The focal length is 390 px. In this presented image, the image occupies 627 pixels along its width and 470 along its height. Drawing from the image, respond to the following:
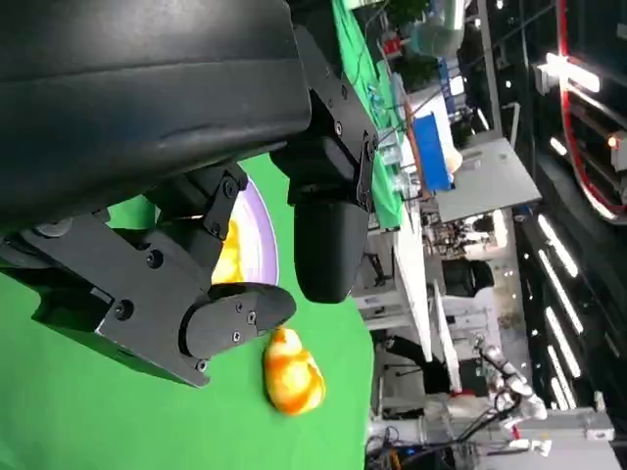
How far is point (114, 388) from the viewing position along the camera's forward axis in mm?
258

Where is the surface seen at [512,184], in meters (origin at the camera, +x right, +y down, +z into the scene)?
(0.707, -0.190, 1.400)

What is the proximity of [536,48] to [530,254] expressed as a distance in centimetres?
223.4

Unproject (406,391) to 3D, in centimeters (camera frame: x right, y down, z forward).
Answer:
(71.9, 128.1, 316.9)

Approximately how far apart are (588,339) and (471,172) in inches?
132.64

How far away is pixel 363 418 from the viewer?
28.12 inches

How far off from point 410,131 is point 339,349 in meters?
0.751

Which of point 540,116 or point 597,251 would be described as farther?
point 540,116

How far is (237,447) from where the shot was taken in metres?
0.361

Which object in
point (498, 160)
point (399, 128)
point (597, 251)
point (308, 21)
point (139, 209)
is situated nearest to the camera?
point (139, 209)

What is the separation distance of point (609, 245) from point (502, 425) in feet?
7.690

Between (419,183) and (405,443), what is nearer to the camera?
(419,183)

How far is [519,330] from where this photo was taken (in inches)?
174.65

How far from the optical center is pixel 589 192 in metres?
3.552

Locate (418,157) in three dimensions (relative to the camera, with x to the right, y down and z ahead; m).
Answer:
(0.302, -0.241, 1.166)

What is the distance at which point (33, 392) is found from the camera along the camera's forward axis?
212 millimetres

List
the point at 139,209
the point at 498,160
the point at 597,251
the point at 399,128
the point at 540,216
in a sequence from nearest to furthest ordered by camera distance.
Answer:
the point at 139,209 → the point at 399,128 → the point at 498,160 → the point at 597,251 → the point at 540,216

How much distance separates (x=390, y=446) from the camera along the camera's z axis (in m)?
2.142

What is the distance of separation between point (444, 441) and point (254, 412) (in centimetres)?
205.1

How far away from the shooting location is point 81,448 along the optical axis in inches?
9.02

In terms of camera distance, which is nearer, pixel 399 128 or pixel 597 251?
pixel 399 128

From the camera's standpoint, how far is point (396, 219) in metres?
1.095

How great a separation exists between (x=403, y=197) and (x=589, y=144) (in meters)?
3.563
